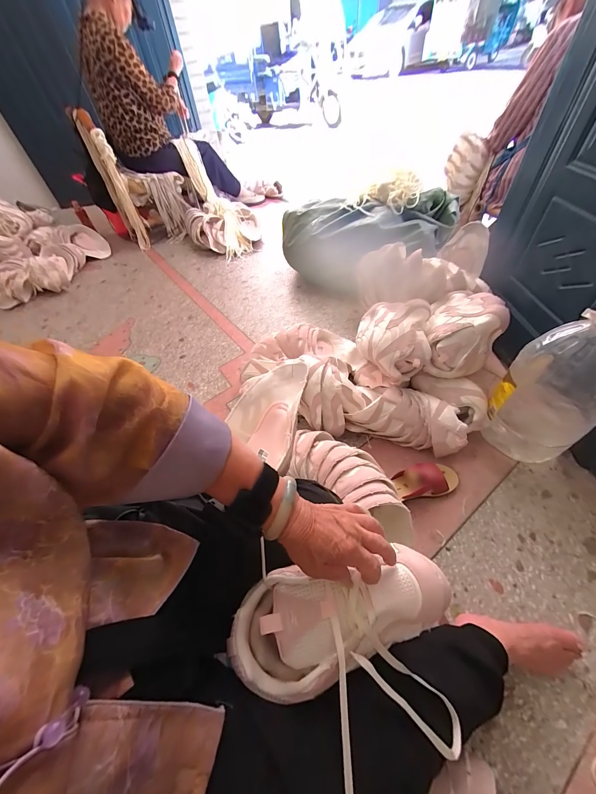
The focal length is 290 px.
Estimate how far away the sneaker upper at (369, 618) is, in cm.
33.1
